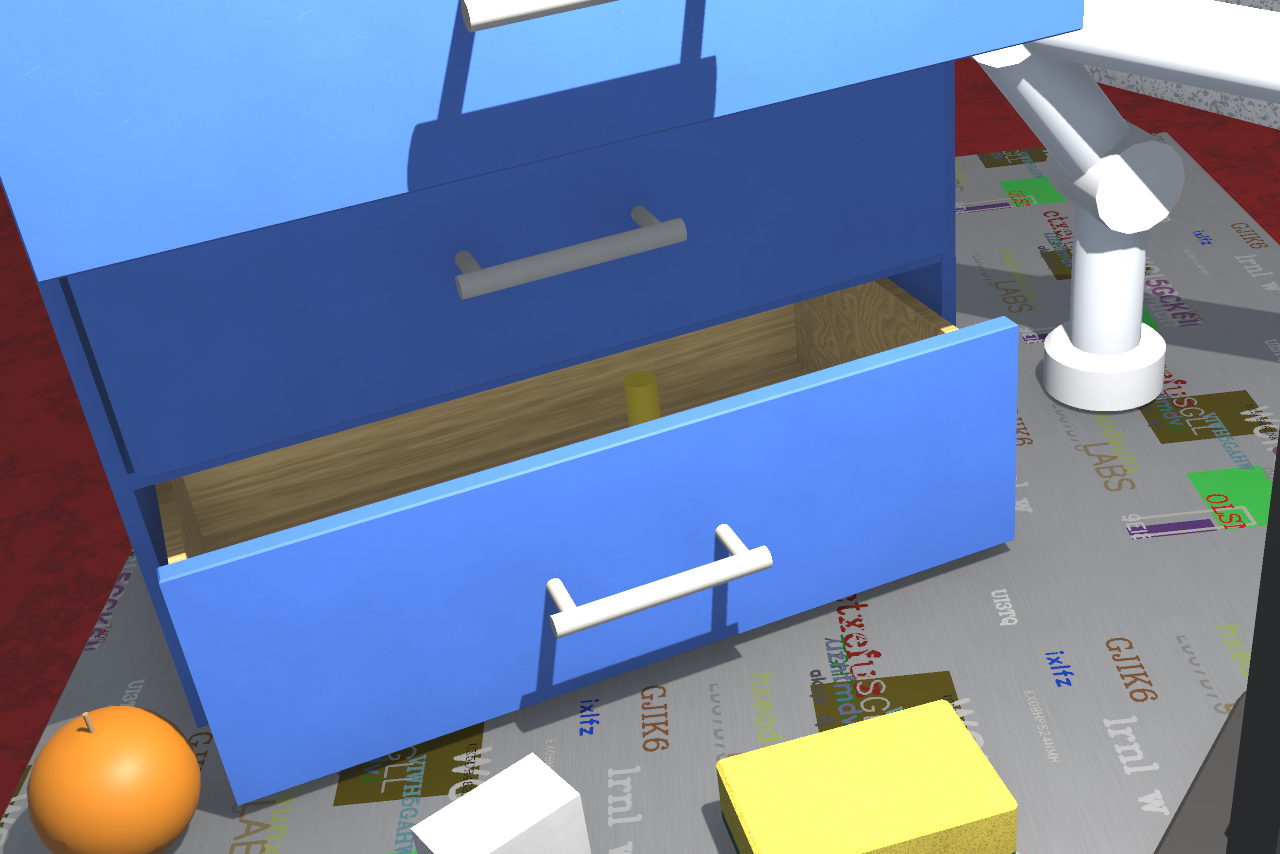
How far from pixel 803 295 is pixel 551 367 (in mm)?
139

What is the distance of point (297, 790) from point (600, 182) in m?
0.32

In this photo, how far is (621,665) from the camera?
0.72m

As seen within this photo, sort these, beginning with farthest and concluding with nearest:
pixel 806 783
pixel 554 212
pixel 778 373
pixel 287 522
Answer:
1. pixel 778 373
2. pixel 287 522
3. pixel 554 212
4. pixel 806 783

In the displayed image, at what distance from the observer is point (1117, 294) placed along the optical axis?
0.86 m

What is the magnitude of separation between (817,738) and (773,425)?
0.484 feet

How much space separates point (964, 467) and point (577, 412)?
0.918 ft

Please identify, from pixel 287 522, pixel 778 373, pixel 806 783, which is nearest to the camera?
pixel 806 783

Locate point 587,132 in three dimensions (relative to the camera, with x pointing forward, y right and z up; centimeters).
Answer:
(54.1, -2.0, 11.0)

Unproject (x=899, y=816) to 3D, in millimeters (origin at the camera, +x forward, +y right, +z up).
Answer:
(588, 105, -158)

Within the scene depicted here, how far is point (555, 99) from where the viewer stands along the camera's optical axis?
53.0 cm

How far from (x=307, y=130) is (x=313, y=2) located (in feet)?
0.14

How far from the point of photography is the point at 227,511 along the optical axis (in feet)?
2.86

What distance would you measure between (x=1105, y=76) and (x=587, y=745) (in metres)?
3.19

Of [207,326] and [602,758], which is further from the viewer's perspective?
[602,758]

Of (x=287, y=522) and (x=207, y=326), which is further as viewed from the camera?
(x=287, y=522)

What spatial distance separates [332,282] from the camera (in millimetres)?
647

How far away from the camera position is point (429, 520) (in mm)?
641

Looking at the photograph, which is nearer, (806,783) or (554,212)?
(806,783)

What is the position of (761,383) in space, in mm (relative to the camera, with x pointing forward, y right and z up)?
(954, 80, 29)

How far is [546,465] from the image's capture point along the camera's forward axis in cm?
65.1

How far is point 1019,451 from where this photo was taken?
0.87 metres

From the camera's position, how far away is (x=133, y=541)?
68.1 cm
